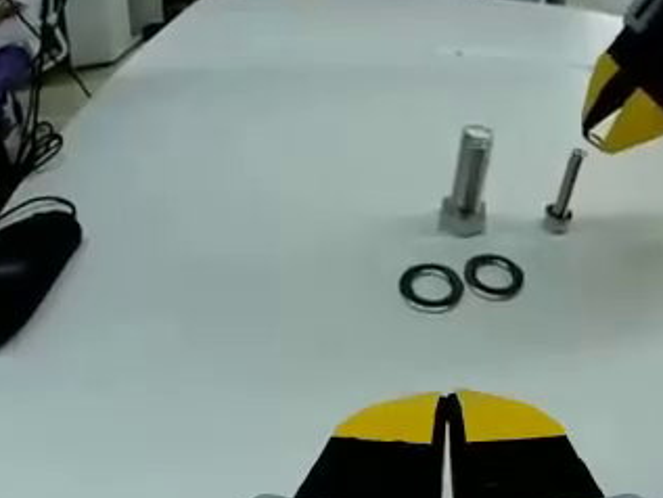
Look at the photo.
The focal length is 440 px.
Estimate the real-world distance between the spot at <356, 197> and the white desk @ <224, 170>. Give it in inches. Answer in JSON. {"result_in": 4.3}
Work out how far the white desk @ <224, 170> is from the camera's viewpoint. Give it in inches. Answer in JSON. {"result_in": 13.4}
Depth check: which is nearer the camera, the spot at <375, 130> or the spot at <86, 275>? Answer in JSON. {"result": "spot at <86, 275>"}
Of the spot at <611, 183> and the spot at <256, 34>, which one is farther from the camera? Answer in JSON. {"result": "spot at <256, 34>"}
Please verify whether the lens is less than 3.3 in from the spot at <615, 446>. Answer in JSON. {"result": false}
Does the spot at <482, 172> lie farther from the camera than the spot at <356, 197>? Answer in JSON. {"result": false}
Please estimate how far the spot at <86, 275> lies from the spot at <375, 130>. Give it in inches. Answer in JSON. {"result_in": 10.5}
